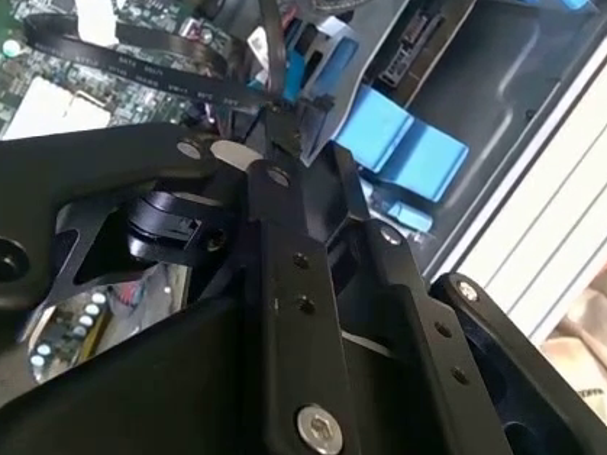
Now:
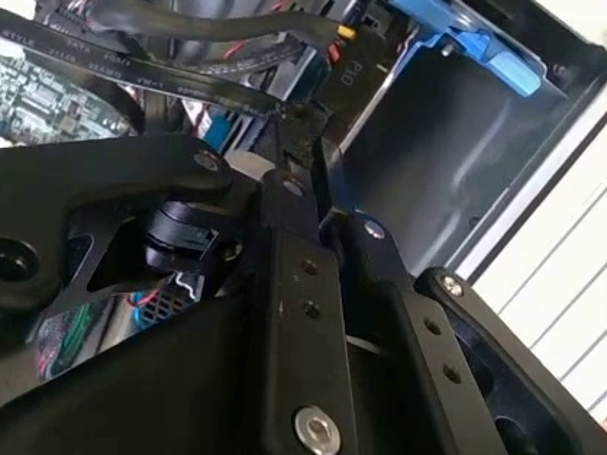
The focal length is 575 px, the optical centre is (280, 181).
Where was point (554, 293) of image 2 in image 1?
[521, 214]
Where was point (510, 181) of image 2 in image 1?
[559, 78]
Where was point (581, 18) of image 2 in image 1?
out of view
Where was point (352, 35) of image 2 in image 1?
out of view
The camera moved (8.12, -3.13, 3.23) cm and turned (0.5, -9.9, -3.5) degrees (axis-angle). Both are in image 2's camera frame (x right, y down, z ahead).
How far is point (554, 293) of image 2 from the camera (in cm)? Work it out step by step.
In image 1: (521, 214)
Lens distortion: small
With the camera's turn undone = (521, 214) rotated by (-0.5, 9.9, 3.5) degrees = (645, 242)
Parallax in x = 645 - 554 = 91 px
Pixels from centre = 645 - 280 = 365 px
Depth = (focal length * move right - pixels from centre * move ahead) / parallax = (575 * 8.12 - 365 * 3.23) / 91 = (4669 - 1178.95) / 91 = 3490.05 / 91 = 38.4 cm
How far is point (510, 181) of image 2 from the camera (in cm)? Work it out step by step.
In image 1: (559, 78)
Lens distortion: small
With the camera's turn undone = (559, 78) rotated by (-0.5, 9.9, 3.5) degrees = (700, 94)
Parallax in x = 700 - 510 = 190 px
Pixels from centre = 700 - 280 = 420 px
Depth = (focal length * move right - pixels from centre * move ahead) / parallax = (575 * 8.12 - 420 * 3.23) / 190 = (4669 - 1356.6) / 190 = 3312.4 / 190 = 17.4 cm
